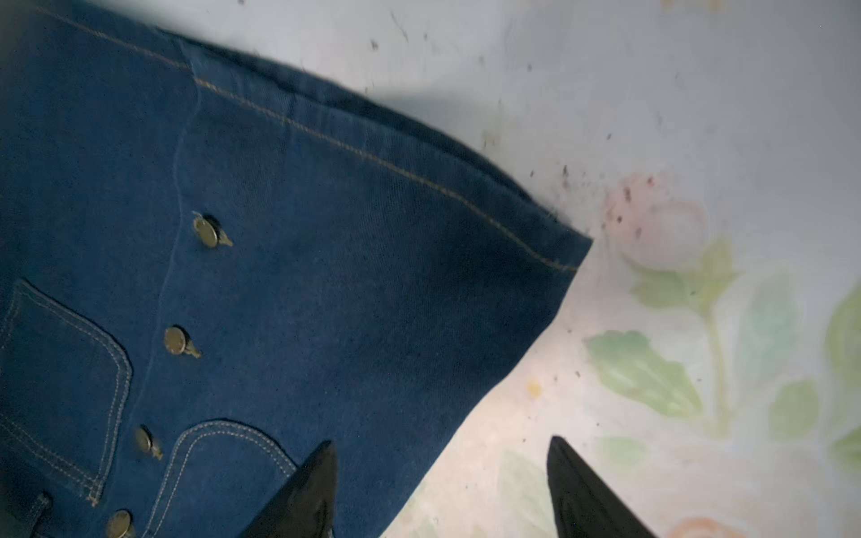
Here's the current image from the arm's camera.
Q1. Forward gap along the gripper's axis between gripper tips and the denim at (384, 290)? (in centimeters) Just the number.
A1. 7.7

Q2. Relative to my gripper, is the denim at (384, 290) on the left or the right?
A2. left

